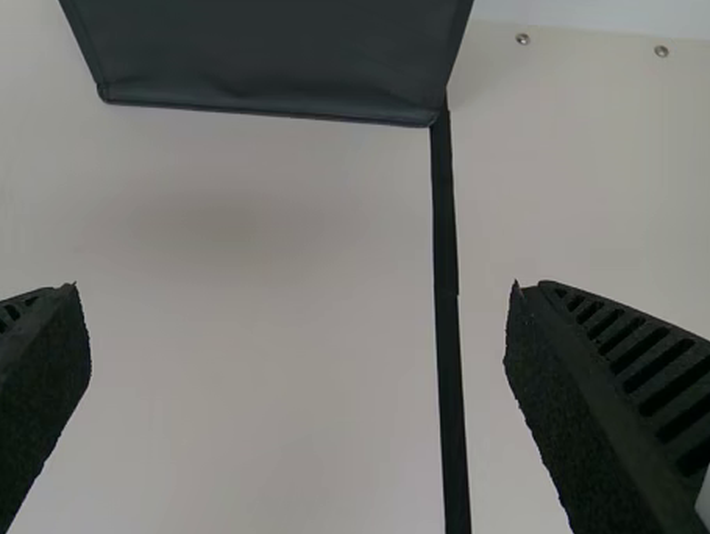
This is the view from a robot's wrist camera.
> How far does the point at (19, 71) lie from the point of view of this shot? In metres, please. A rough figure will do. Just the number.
0.53
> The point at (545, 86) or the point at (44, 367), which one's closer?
point at (44, 367)
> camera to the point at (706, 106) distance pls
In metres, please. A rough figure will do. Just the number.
0.58
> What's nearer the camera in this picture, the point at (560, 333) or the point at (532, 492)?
point at (560, 333)
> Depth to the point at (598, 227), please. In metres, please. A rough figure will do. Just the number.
0.51
